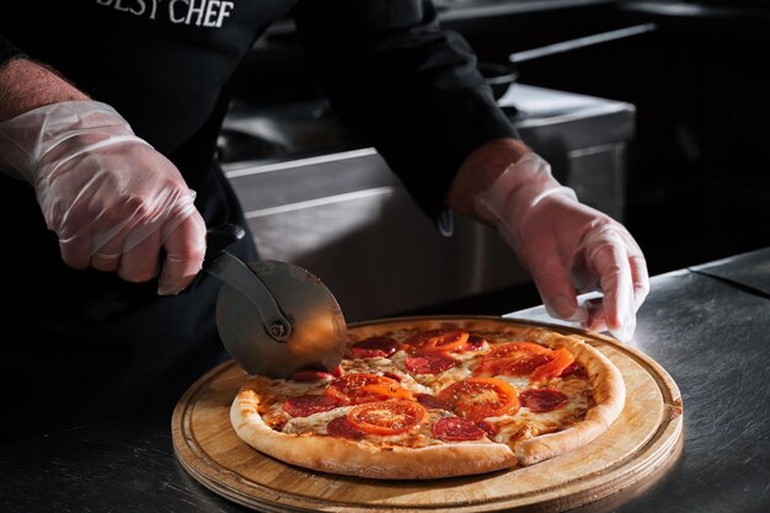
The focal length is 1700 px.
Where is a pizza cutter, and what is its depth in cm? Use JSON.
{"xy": [273, 311], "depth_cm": 127.4}
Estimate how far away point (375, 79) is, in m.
1.611
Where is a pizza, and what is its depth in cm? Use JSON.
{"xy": [437, 401], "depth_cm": 127.4}
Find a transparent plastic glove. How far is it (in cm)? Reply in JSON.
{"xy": [570, 249], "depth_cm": 144.0}
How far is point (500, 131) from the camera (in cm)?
152.9
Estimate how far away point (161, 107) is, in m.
1.465
